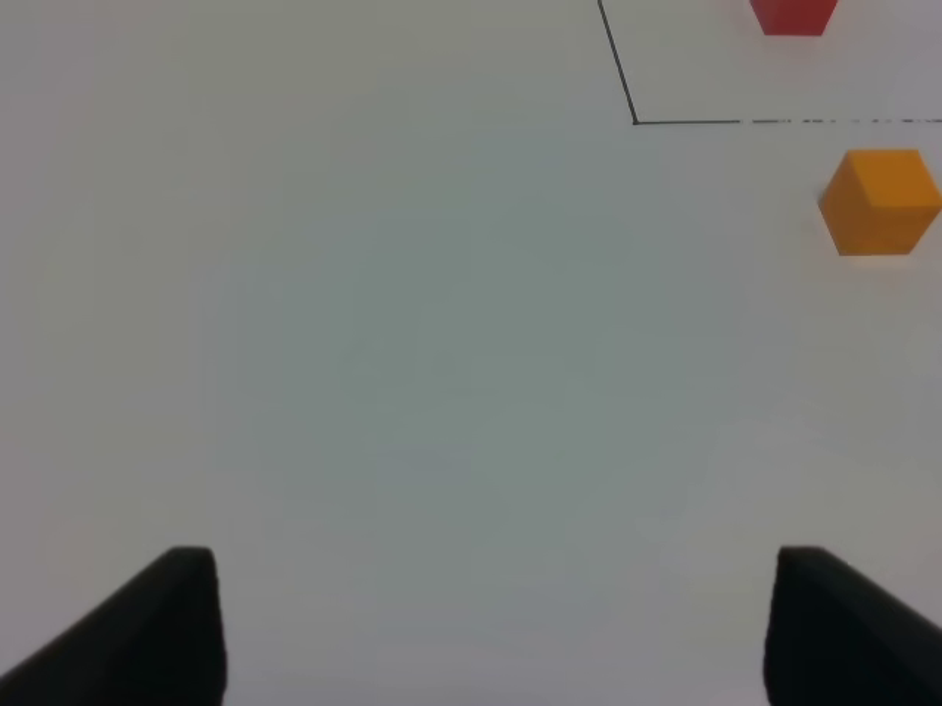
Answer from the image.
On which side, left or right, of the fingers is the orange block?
right
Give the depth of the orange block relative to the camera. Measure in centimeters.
45.9
